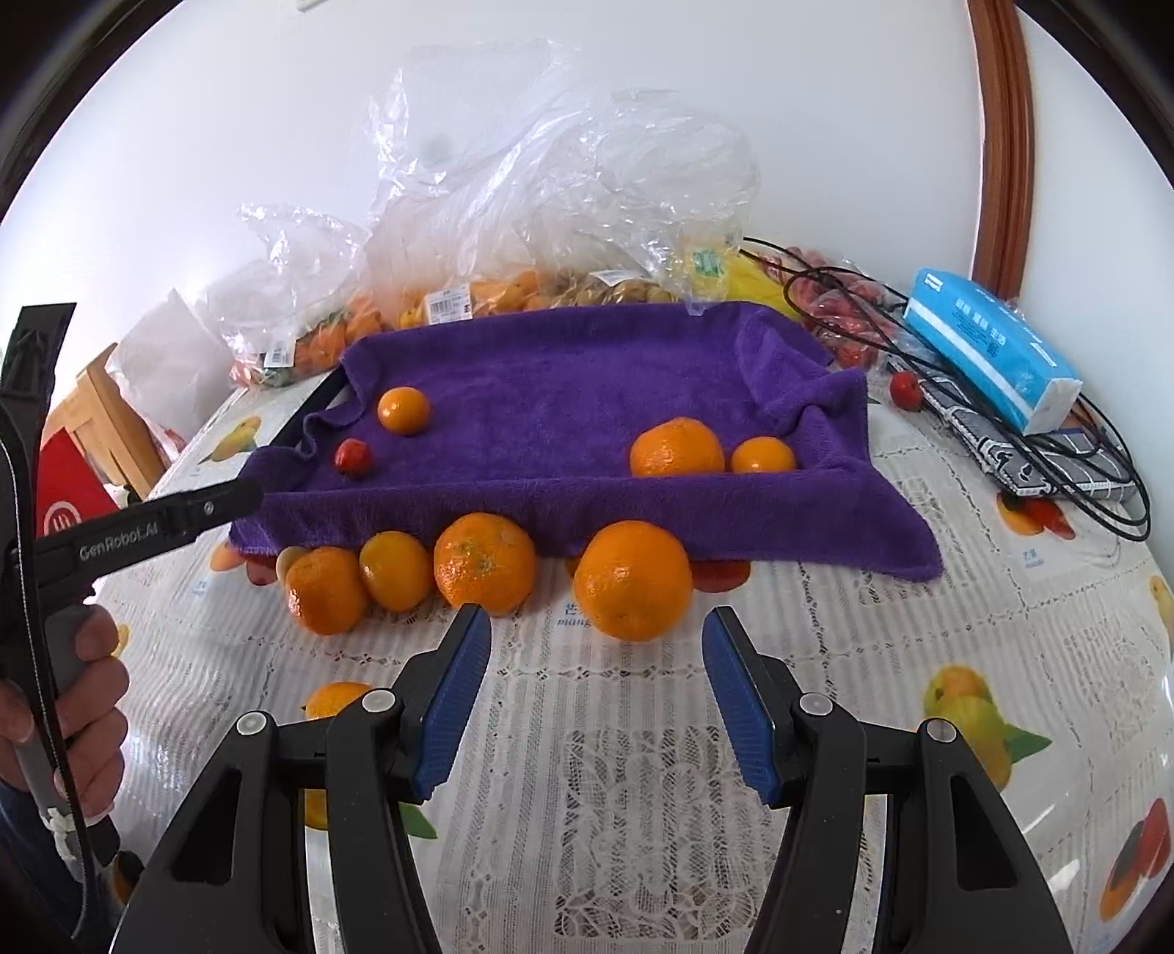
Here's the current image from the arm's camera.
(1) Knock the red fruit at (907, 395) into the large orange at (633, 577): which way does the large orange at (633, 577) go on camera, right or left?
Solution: Left
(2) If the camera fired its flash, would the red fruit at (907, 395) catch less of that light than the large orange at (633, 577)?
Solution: Yes
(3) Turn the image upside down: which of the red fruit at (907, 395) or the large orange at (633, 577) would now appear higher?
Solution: The large orange
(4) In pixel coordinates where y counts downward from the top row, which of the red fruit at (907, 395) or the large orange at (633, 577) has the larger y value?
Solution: The large orange
